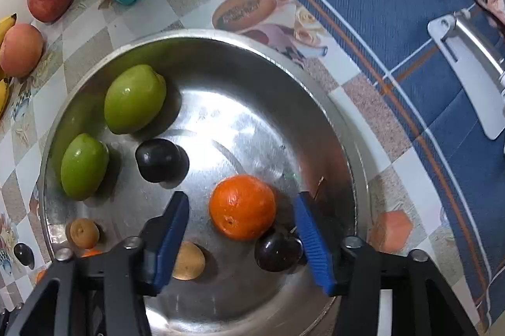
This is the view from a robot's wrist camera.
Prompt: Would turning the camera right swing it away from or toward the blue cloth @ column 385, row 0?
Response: Toward.

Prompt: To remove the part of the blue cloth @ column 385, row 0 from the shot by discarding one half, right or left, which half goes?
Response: Right.

